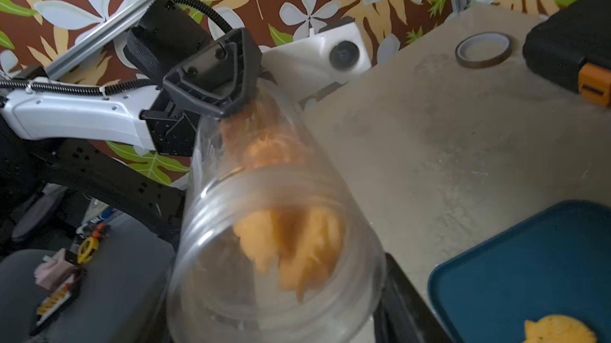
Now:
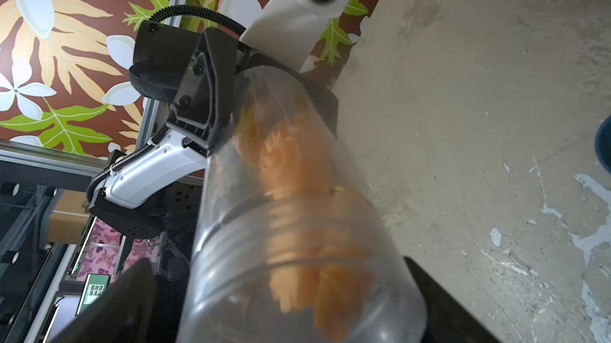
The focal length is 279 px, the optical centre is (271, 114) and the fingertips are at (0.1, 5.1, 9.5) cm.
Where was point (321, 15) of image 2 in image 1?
[331, 77]
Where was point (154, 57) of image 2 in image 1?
[158, 30]
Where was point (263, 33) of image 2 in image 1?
[276, 62]
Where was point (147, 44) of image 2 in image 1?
[159, 16]
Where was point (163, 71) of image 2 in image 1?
[158, 46]
